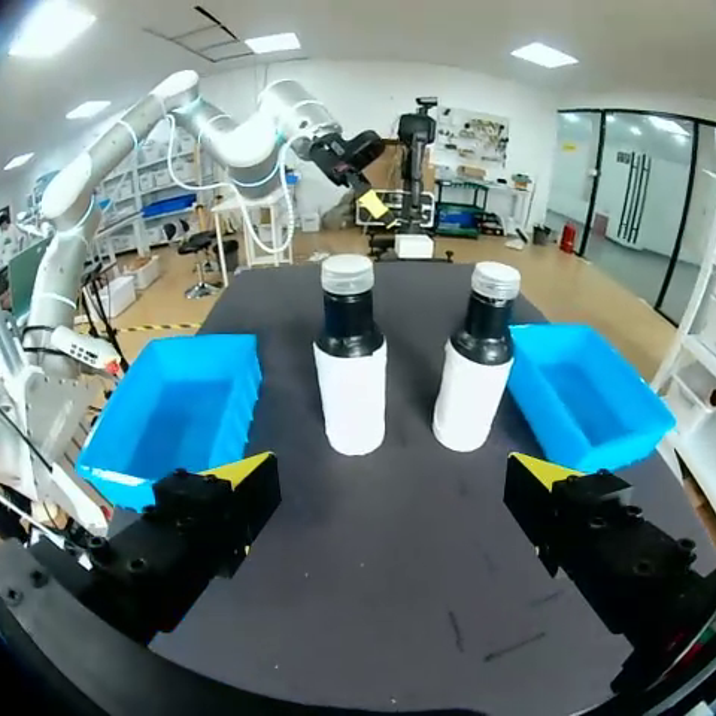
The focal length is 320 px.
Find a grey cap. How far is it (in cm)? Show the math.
Position in the image: (345, 272)
Opposite edges: (321, 274), (373, 274)
Apparent span = 373 − 321 = 52 px
Actual span ≈ 3.8 cm
Depth = focal length × actual span ÷ apparent span = 320 × 3.8 ÷ 52 = 23.4 cm
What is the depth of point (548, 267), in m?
3.263
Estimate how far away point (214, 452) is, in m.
0.210
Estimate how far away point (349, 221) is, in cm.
380.9
